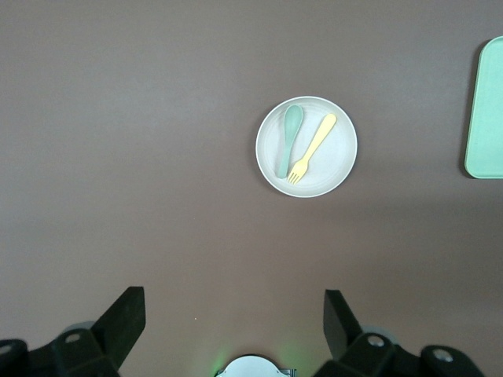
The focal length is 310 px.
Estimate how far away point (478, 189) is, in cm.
62.4
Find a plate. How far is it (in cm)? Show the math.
Position in the image: (331, 164)
Opposite edges: (256, 156), (356, 136)
Apparent size = √((356 − 256)² + (156 − 136)²) = 102 px
Actual size ≈ 20.2 cm
Distance = focal length × actual size / apparent size = 310 × 20.2 / 102 = 61.4 cm
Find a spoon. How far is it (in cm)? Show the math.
Position in the image: (294, 113)
Opposite edges: (281, 177), (295, 105)
Apparent size = √((295 − 281)² + (177 − 105)²) = 73 px
Actual size ≈ 14.4 cm
Distance = focal length × actual size / apparent size = 310 × 14.4 / 73 = 61.2 cm
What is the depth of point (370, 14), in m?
0.57
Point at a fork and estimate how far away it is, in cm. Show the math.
Position in the image: (299, 169)
Opposite edges: (291, 183), (332, 114)
Apparent size = √((332 − 291)² + (183 − 114)²) = 80 px
Actual size ≈ 15.9 cm
Distance = focal length × actual size / apparent size = 310 × 15.9 / 80 = 61.6 cm
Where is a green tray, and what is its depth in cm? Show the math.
Position in the image: (484, 148)
Opposite edges: (484, 47), (484, 177)
Apparent size = 177 − 47 = 130 px
Actual size ≈ 24.9 cm
Distance = focal length × actual size / apparent size = 310 × 24.9 / 130 = 59.4 cm
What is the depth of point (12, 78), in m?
0.62
